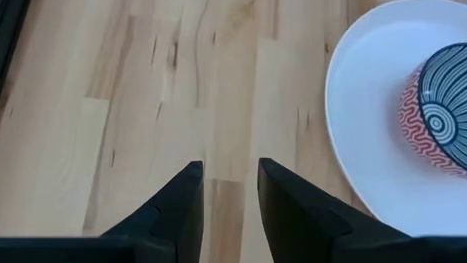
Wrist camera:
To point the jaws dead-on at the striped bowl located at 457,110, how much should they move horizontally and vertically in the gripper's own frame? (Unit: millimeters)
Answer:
The gripper should go 244 mm to the right and 45 mm down.
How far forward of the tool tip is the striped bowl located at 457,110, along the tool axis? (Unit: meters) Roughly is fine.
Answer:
It's 0.20 m.
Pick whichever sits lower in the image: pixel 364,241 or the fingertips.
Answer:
In the image, pixel 364,241 appears lower than the fingertips.
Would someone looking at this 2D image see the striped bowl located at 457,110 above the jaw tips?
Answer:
Yes.
